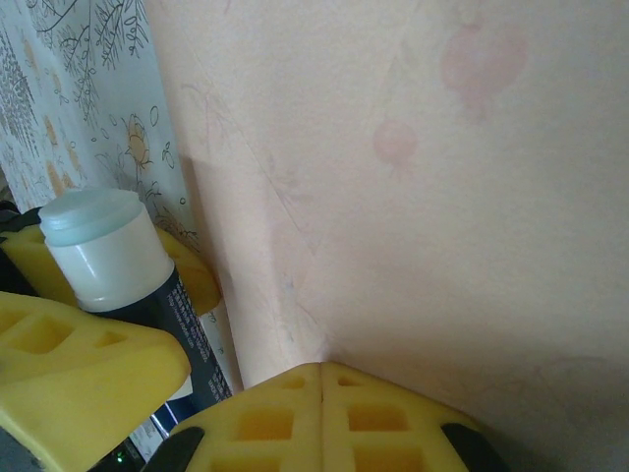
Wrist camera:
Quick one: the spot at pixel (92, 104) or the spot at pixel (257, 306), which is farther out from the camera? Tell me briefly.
The spot at pixel (92, 104), it's more distant.
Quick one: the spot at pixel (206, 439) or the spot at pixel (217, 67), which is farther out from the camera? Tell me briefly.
The spot at pixel (217, 67), it's more distant.
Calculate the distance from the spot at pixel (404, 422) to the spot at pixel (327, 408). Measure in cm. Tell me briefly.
Around 1.4 cm, point to point.
